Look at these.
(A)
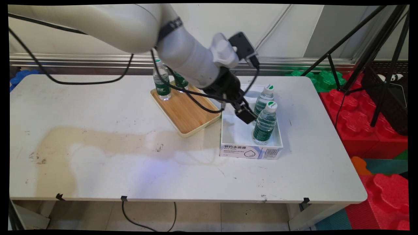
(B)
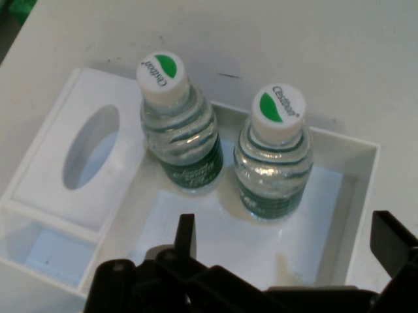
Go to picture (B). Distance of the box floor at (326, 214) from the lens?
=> Approximately 39 cm
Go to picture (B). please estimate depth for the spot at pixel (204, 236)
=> Approximately 40 cm
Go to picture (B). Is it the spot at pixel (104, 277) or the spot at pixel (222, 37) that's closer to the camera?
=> The spot at pixel (104, 277)
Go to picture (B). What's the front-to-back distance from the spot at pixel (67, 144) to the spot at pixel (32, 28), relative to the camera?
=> Approximately 17 cm
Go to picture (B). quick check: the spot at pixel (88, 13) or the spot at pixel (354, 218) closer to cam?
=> The spot at pixel (354, 218)
